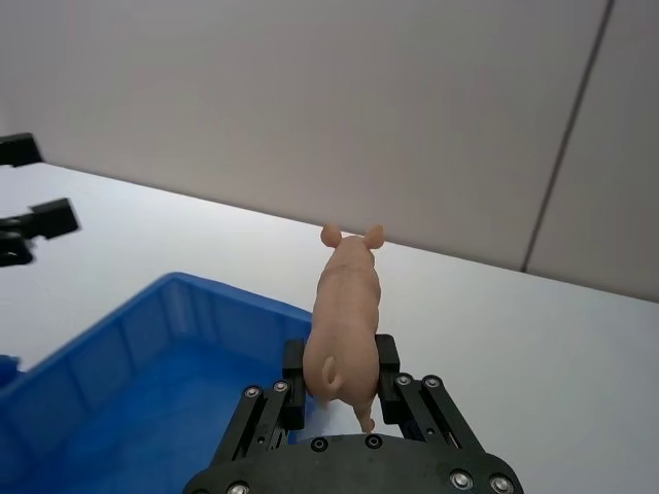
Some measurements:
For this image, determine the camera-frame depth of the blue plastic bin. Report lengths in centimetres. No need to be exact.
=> About 34 centimetres.
